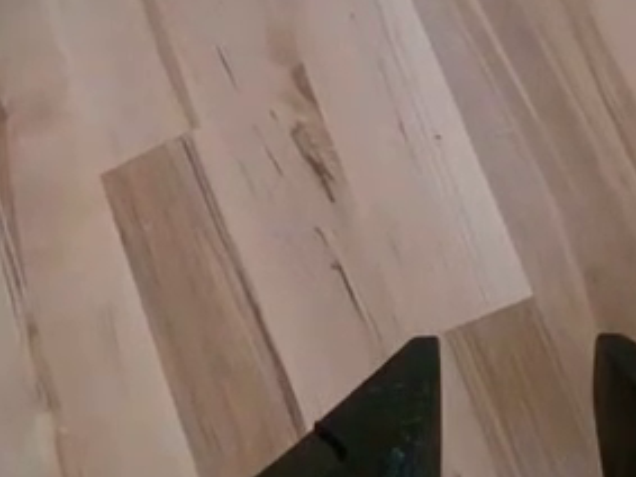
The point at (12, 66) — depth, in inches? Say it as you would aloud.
twelve inches
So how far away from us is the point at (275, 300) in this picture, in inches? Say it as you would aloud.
ten inches
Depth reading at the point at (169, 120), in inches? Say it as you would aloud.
eleven inches
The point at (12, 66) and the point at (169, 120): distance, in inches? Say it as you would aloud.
three inches
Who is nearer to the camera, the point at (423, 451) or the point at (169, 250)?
the point at (423, 451)
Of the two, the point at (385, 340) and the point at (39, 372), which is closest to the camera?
the point at (385, 340)
